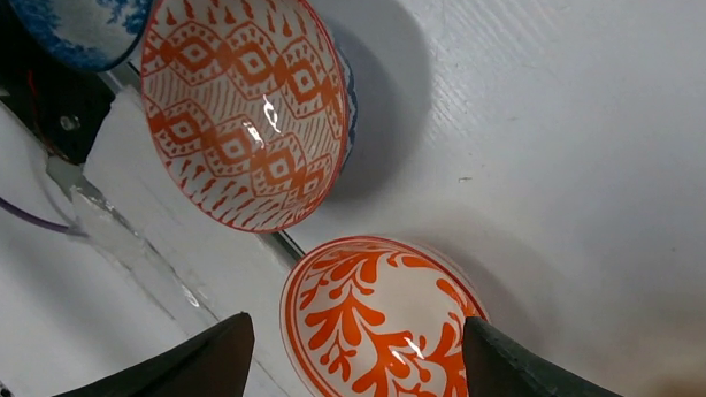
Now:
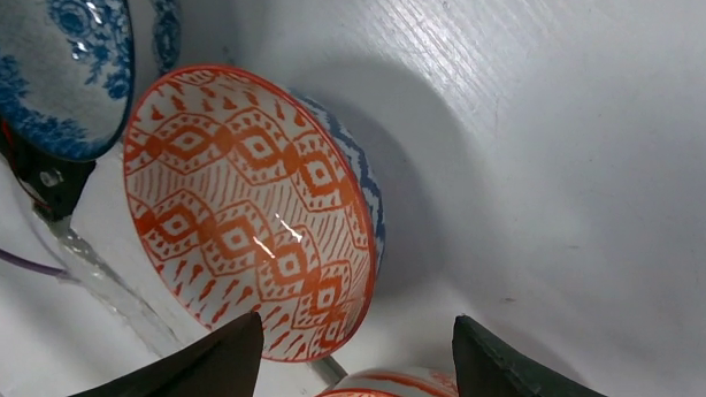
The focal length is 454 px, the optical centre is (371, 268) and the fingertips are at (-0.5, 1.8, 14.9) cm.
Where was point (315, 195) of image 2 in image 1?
[301, 102]
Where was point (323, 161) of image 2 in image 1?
[307, 68]
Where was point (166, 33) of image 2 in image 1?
out of view
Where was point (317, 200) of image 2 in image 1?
[303, 107]
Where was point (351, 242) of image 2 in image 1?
[331, 136]
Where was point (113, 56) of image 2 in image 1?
[131, 0]
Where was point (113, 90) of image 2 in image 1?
[130, 27]
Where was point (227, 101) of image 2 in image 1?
[227, 14]
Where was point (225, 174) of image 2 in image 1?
[225, 89]
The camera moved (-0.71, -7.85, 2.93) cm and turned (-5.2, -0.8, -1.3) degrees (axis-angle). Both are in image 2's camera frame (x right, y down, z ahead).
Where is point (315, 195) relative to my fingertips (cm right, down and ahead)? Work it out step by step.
In image 1: (301, 102)
Lens distortion: small
With the camera's turn undone = (301, 102) rotated by (5.2, 0.8, 1.3) degrees = (309, 52)
Shift in y = 52 − 195 = -143 px
Pixels from centre = 52 − 268 = -216 px
Depth = (focal length × move down − pixels from centre × move ahead) / shift = (454 × (-7.85) − (-216) × 2.93) / (-143) = (-3563.9 − (-632.88)) / (-143) = -2931.02 / (-143) = 20.5 cm
Right of the camera = (x − centre x) × depth / focal length = (315 − 371) × 20.5 / 454 = -2.5 cm
Down from the camera = (y − centre y) × depth / focal length = (195 − 268) × 20.5 / 454 = -3.3 cm
From the fingertips = (right, down, depth) − fingertips = (-2.5, -3.3, 20.5) − (-0.5, 1.8, 14.9) = (-2.0, -5.1, 5.6) cm
Between the fingers? no
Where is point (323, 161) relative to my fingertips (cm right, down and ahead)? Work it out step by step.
In image 1: (307, 68)
Lens distortion: small
With the camera's turn undone = (307, 68) rotated by (5.2, 0.8, 1.3) degrees = (316, 16)
Shift in y = 16 − 161 = -145 px
Pixels from centre = 16 − 268 = -252 px
Depth = (focal length × move down − pixels from centre × move ahead) / shift = (454 × (-7.85) − (-252) × 2.93) / (-145) = (-3563.9 − (-738.36)) / (-145) = -2825.54 / (-145) = 19.5 cm
Right of the camera = (x − centre x) × depth / focal length = (323 − 371) × 19.5 / 454 = -2.1 cm
Down from the camera = (y − centre y) × depth / focal length = (161 − 268) × 19.5 / 454 = -4.6 cm
From the fingertips = (right, down, depth) − fingertips = (-2.1, -4.6, 19.5) − (-0.5, 1.8, 14.9) = (-1.6, -6.4, 4.6) cm
Between the fingers? no
